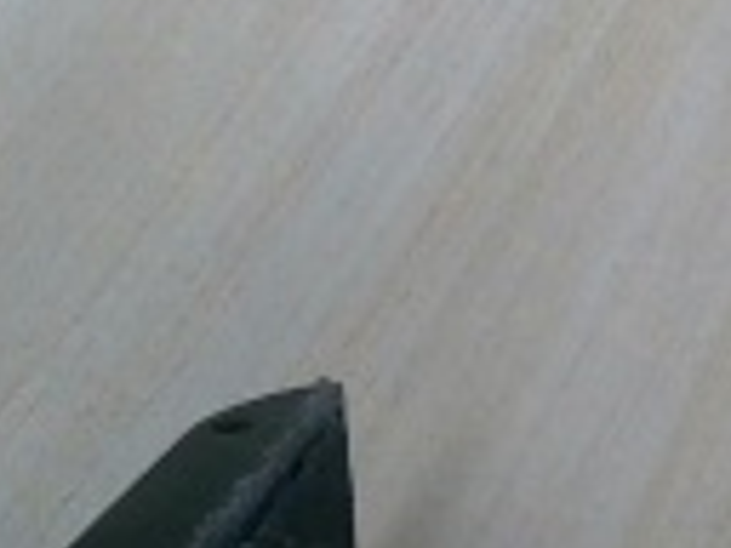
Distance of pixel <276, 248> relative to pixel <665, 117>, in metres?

0.043 m

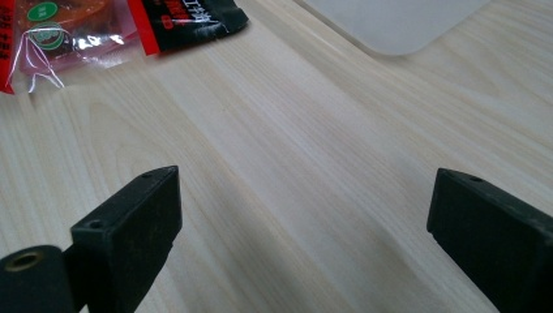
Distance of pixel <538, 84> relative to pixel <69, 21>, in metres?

0.272 m

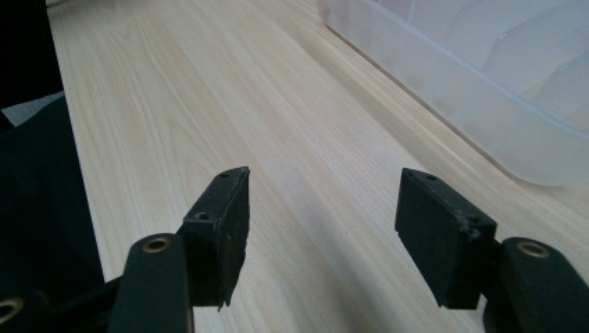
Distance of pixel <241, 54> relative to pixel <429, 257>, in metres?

0.222 m

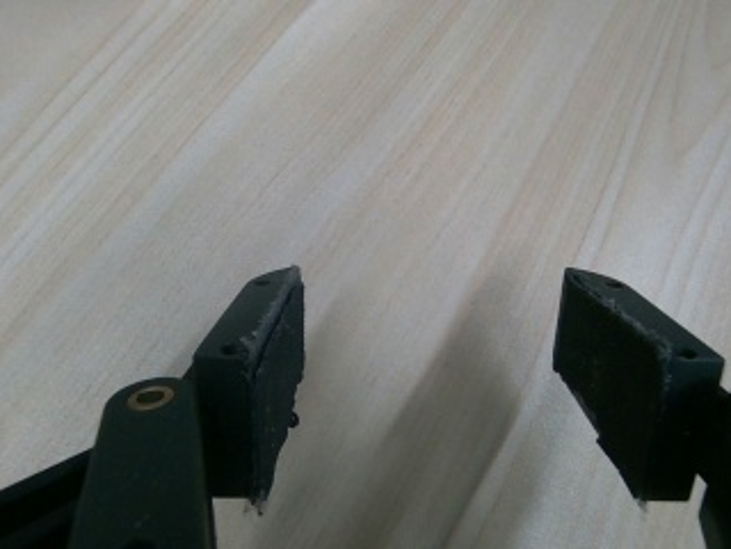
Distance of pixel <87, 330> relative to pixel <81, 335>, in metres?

0.002 m

